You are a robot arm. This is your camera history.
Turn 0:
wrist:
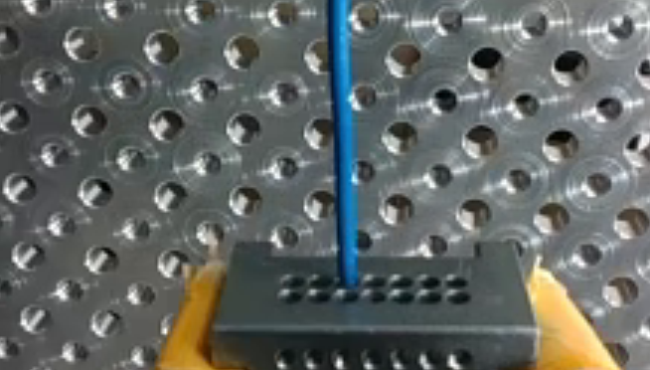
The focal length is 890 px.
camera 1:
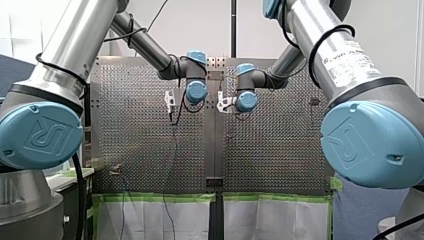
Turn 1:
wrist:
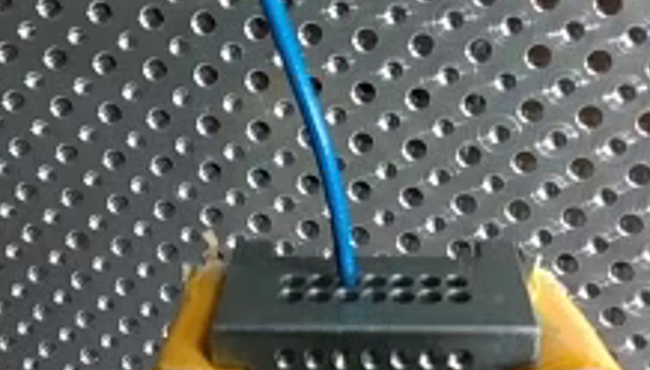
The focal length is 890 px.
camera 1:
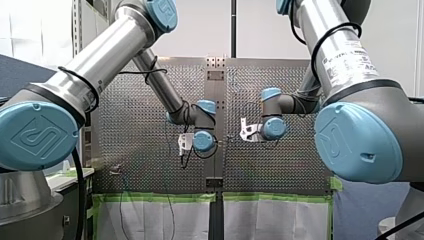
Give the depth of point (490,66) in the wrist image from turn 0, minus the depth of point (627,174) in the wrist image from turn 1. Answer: -91mm
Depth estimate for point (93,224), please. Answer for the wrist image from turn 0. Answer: 245mm
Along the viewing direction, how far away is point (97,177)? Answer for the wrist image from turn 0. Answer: 239mm
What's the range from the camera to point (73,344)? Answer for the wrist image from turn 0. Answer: 263mm
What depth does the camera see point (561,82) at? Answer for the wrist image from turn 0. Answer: 216mm
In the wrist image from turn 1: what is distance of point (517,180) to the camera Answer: 325mm
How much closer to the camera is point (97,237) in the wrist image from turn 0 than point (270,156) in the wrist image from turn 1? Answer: 98mm
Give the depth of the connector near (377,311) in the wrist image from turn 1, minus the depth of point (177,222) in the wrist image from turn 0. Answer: -130mm
